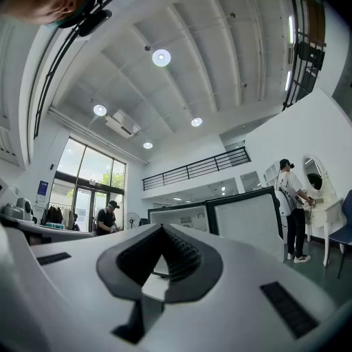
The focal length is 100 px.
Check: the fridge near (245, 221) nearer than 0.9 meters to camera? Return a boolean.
True

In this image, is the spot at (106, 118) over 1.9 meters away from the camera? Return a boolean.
True

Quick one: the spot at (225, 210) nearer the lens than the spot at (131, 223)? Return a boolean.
True

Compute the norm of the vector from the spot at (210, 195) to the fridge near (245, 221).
5.2 meters.

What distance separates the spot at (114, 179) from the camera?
4.4 meters.

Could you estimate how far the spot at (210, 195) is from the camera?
5.4 meters.

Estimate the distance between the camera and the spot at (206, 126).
5.3 meters.

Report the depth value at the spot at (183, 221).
0.8 meters.

